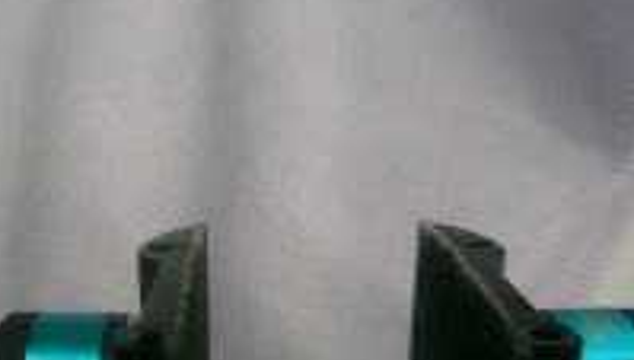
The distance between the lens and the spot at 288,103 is 19.4 cm.
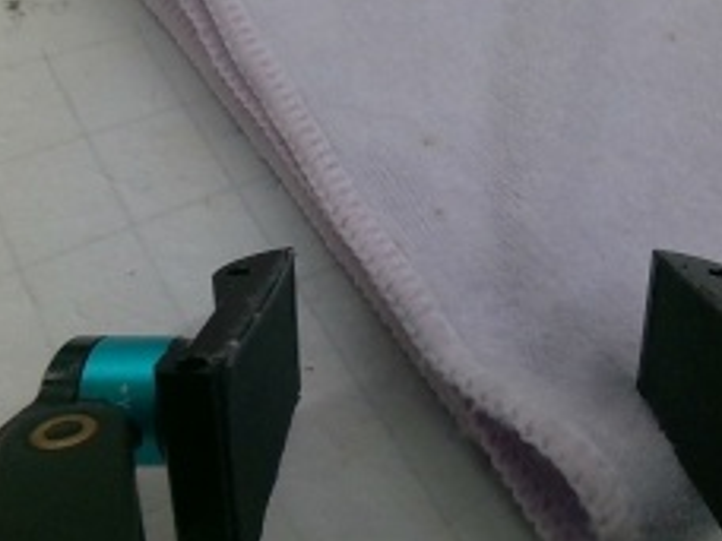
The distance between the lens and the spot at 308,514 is 10.2 cm.
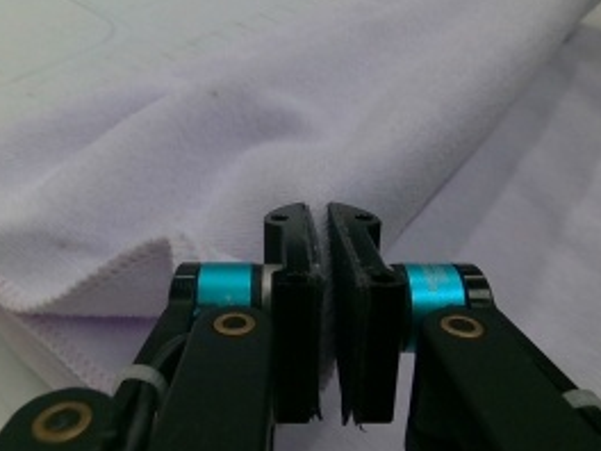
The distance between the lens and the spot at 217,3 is 32.3 cm.
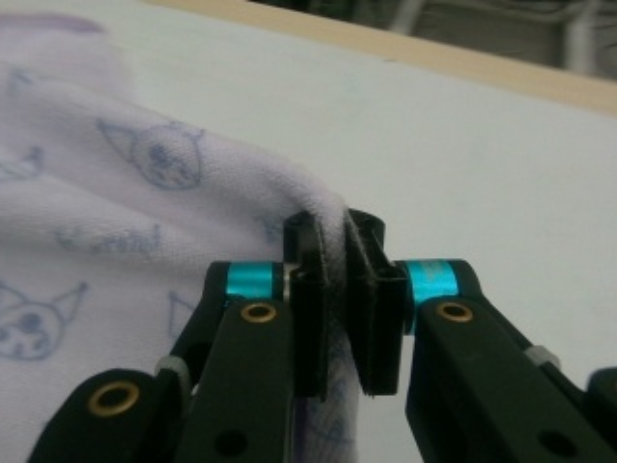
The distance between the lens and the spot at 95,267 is 15.9 cm.
